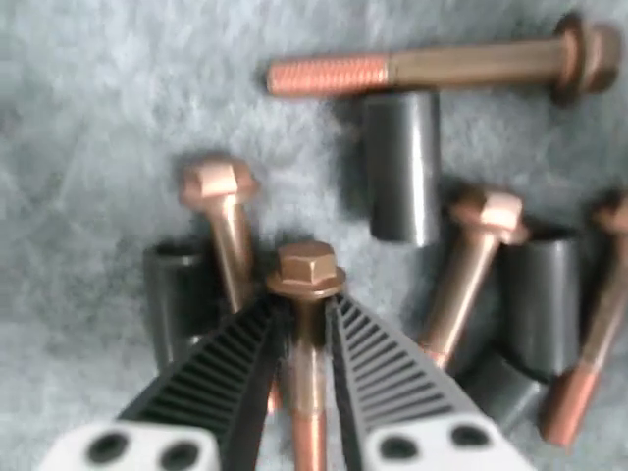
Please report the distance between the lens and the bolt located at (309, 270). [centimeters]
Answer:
10.4 cm.
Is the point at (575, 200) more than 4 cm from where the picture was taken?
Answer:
Yes.
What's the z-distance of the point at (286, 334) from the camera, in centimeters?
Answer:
11.7 cm.
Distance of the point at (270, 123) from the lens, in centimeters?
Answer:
10.9 cm.
